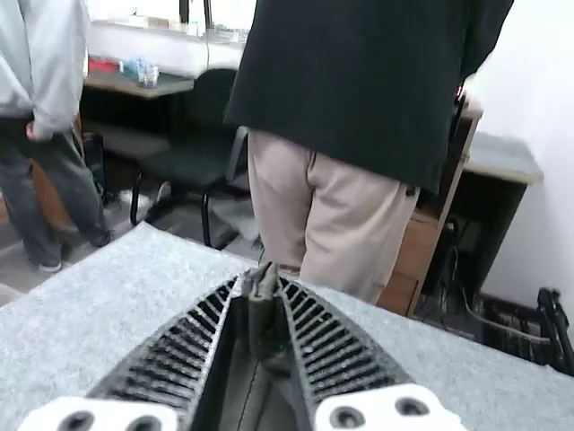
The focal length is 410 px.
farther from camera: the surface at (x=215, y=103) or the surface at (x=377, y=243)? The surface at (x=215, y=103)
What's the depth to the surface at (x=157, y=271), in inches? 28.4 in
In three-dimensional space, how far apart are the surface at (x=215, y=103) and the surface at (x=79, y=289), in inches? 65.3 in
